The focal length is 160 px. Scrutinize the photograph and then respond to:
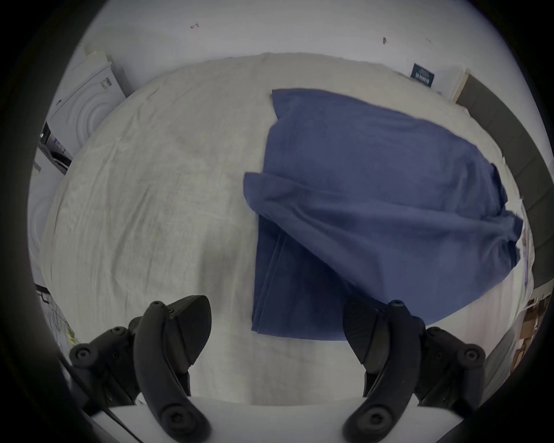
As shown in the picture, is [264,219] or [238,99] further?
[238,99]

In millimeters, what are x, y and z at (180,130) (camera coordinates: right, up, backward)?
(-151, 144, -200)

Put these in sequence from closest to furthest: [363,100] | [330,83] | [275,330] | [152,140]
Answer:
[275,330] < [152,140] < [363,100] < [330,83]

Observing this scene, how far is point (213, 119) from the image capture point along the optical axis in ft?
0.661

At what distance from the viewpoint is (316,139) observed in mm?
173

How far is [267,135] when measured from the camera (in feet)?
0.581

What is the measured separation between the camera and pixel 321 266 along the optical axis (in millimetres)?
122

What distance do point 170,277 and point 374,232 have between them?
0.606ft

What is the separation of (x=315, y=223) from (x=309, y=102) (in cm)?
20.3

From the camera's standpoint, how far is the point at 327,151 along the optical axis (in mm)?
165

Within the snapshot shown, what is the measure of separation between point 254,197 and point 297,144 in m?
0.082

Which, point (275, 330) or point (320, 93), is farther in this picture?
point (320, 93)

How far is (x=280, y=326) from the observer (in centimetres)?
10.4

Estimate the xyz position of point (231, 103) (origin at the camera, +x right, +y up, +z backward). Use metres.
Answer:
(-0.076, 0.196, -0.218)

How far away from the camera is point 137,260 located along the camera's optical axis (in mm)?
126

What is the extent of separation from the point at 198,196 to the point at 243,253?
0.076m

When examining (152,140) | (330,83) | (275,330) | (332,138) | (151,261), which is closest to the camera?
(275,330)

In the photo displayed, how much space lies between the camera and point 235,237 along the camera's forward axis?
0.431ft

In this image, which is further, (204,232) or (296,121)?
(296,121)

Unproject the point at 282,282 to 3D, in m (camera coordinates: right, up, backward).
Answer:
(0.004, -0.045, -0.117)

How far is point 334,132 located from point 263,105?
117mm

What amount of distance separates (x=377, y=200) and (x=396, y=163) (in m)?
0.075

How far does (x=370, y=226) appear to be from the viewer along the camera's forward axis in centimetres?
13.1
